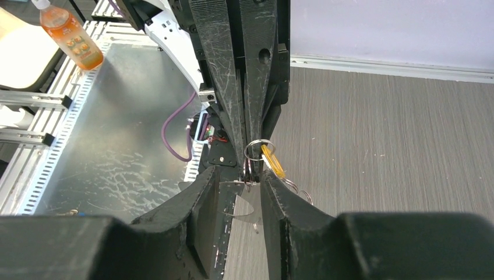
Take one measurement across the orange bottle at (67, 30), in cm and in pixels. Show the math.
Physical size ≈ 7.4 cm
Edges: (55, 41), (77, 22)
Size in the image = √((77 - 55)² + (41 - 22)²) = 29 px
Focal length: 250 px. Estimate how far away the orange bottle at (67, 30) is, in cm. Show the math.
Distance from the camera = focal length · physical size / size in the image = 250 · 7.4 / 29 = 63.8 cm
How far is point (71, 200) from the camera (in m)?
0.592
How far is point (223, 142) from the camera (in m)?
0.625
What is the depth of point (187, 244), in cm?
6.4
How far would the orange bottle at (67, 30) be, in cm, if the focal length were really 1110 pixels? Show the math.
Distance from the camera = focal length · physical size / size in the image = 1110 · 7.4 / 29 = 283.2 cm
